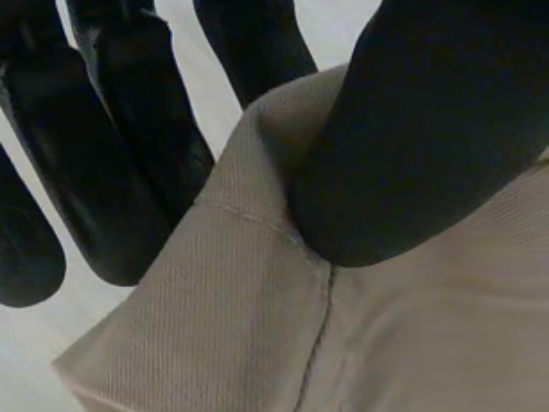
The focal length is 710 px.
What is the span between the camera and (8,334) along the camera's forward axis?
547mm

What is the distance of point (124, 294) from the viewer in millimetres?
583

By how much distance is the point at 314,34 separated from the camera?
699 millimetres

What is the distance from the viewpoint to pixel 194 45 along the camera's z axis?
66.0 centimetres
